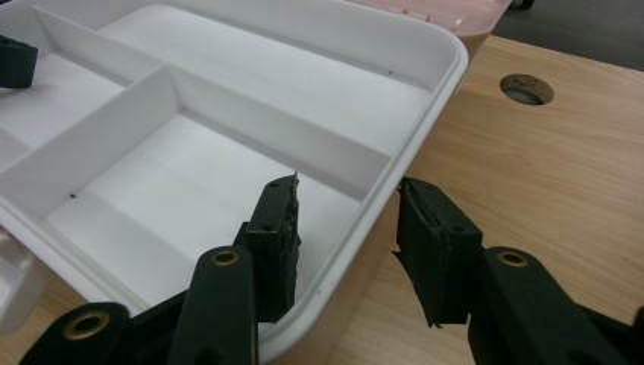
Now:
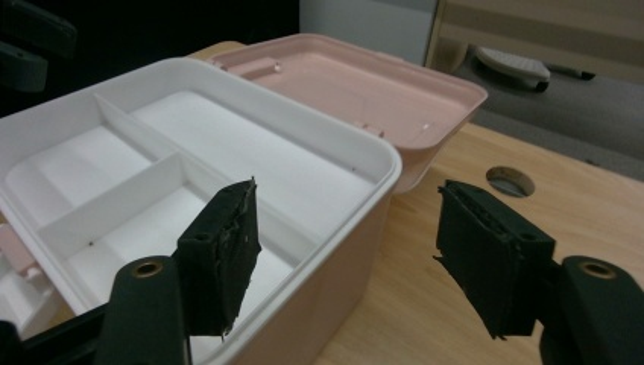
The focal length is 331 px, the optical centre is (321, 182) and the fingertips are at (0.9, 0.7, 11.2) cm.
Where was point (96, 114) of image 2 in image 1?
[43, 38]
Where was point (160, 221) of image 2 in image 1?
[159, 159]
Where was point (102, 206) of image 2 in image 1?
[74, 144]
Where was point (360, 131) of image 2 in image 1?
[404, 18]
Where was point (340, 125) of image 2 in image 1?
[373, 13]
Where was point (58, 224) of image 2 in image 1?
[16, 173]
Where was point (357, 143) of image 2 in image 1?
[397, 35]
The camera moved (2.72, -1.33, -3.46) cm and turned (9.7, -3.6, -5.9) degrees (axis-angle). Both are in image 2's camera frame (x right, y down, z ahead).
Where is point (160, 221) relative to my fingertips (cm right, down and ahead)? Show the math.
Match in image 1: (159, 159)
Lens distortion: small
Without the rotation = (159, 159) rotated by (-9.7, 3.6, 5.9) degrees = (185, 200)
Parallax in x = 185 - 160 = 25 px
Pixels from centre = 185 - 321 = -136 px
Depth = (focal length · move right - pixels from centre · move ahead) / parallax = (331 · 2.72 - (-136) · (-3.46)) / 25 = (900.32 - 470.56) / 25 = 429.76 / 25 = 17.2 cm
Right of the camera = (x - centre x) · depth / focal length = (160 - 321) · 17.2 / 331 = -8.4 cm
Down from the camera = (y - centre y) · depth / focal length = (221 - 182) · 17.2 / 331 = 2.0 cm
From the fingertips = (right, down, depth) - fingertips = (-8.4, 2.0, 17.2) - (0.9, 0.7, 11.2) = (-9.3, 1.3, 6.0) cm
If I closed now, would that point be between the fingertips? no
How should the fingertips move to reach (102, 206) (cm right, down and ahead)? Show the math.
Match in image 1: (74, 144)
Lens distortion: small
Without the rotation = (74, 144) rotated by (-9.7, 3.6, 5.9) degrees = (109, 178)
Parallax in y = 178 - 206 = -28 px
Pixels from centre = 178 - 182 = -4 px
Depth = (focal length · move down - pixels from centre · move ahead) / parallax = (331 · (-1.33) - (-4) · (-3.46)) / (-28) = (-440.23 - 13.84) / (-28) = -454.07 / (-28) = 16.2 cm
Right of the camera = (x - centre x) · depth / focal length = (102 - 321) · 16.2 / 331 = -10.7 cm
Down from the camera = (y - centre y) · depth / focal length = (206 - 182) · 16.2 / 331 = 1.2 cm
From the fingertips = (right, down, depth) - fingertips = (-10.7, 1.2, 16.2) - (0.9, 0.7, 11.2) = (-11.6, 0.5, 5.0) cm
If I closed now, would that point be between the fingertips? no
